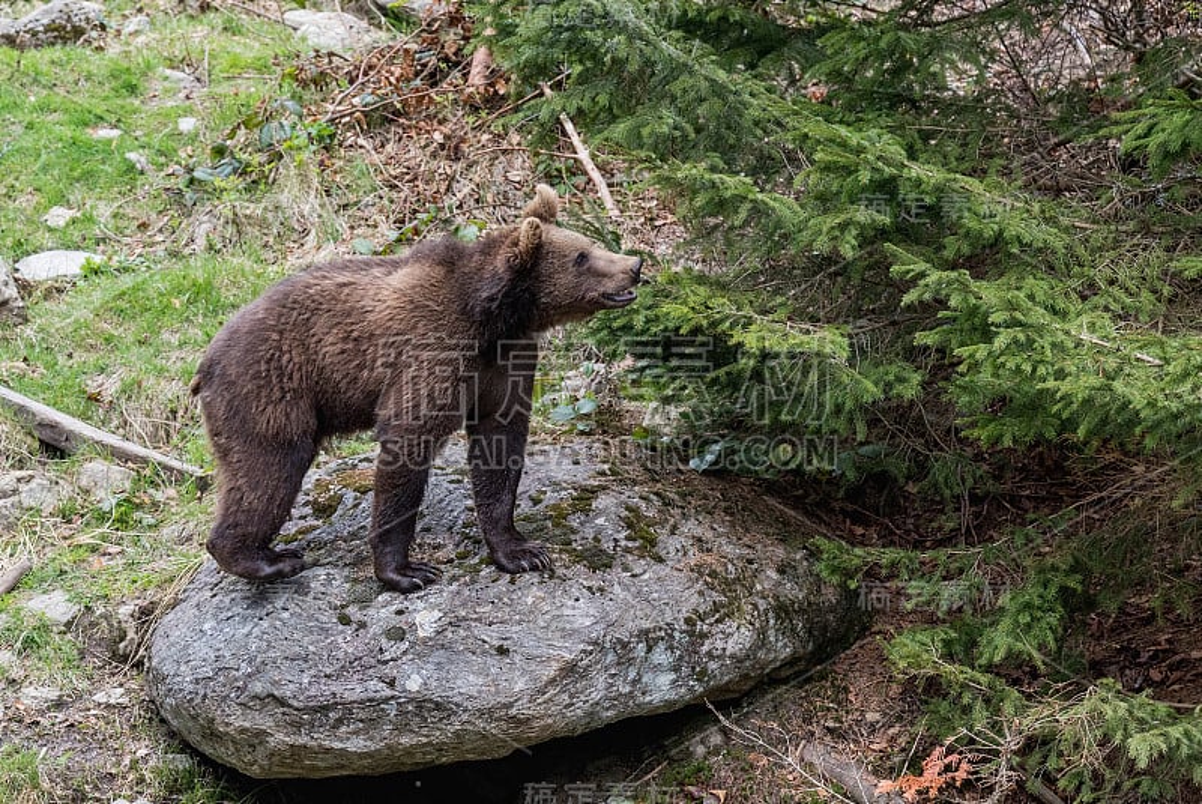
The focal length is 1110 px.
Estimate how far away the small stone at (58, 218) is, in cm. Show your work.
Opposite edges: (43, 215), (79, 215)
Real size ≈ 33.1 cm
Size in the image = 79 - 43 = 36 px
Distance = focal length * real size / size in the image = 1110 * 33.1 / 36 = 1020.6 cm
